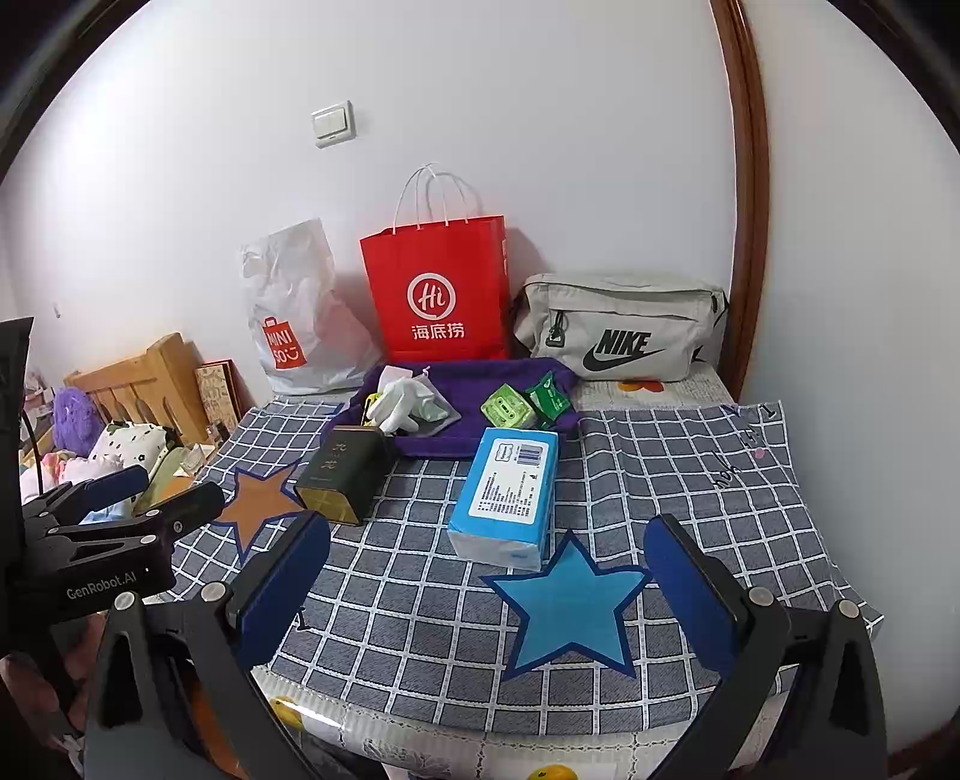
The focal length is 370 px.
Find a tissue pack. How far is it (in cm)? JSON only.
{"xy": [504, 504], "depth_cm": 35.3}
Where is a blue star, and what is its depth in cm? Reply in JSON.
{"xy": [571, 605], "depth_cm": 30.8}
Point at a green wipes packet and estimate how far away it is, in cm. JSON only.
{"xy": [545, 396], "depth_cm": 55.8}
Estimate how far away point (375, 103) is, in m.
0.501
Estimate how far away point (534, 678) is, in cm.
25.0
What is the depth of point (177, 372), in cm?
79.4
